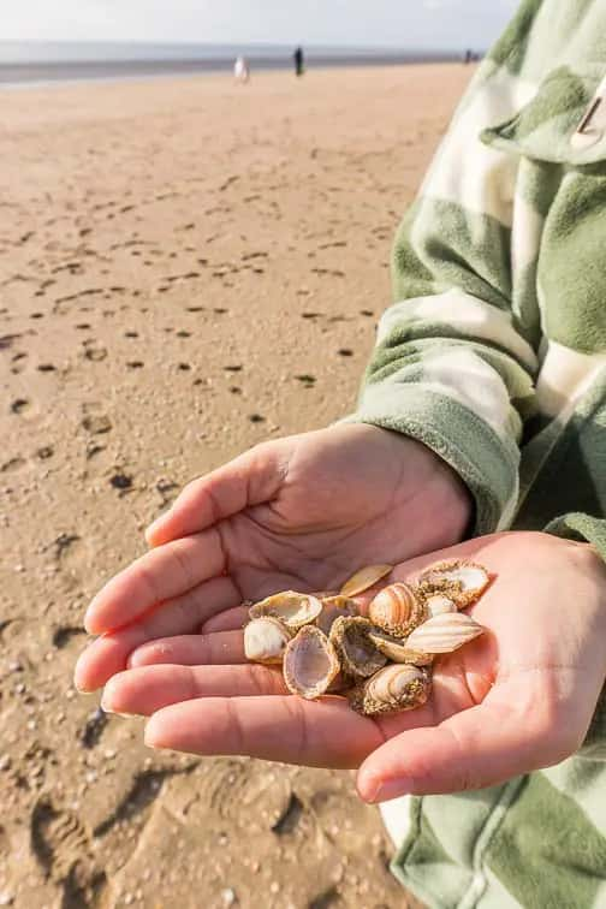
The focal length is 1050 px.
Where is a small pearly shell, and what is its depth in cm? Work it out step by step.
Position in the image: (444, 633)
Edges: (407, 643), (481, 625)
Size in pixels = sqrt((481 - 407)^2 + (643 - 625)^2) = 76 px
Actual size: about 2.7 cm
Distance = focal length * actual size / size in pixels = 1050 * 2.7 / 76 = 37.3 cm
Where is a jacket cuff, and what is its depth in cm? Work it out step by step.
Position in the image: (452, 445)
Edges: (370, 386), (516, 498)
Size in pixels = sqrt((516 - 370)^2 + (498 - 386)^2) = 184 px
Actual size: about 7.1 cm
Distance = focal length * actual size / size in pixels = 1050 * 7.1 / 184 = 40.5 cm
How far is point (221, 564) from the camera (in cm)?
40.6
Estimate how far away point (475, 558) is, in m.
0.385
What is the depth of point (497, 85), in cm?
43.9
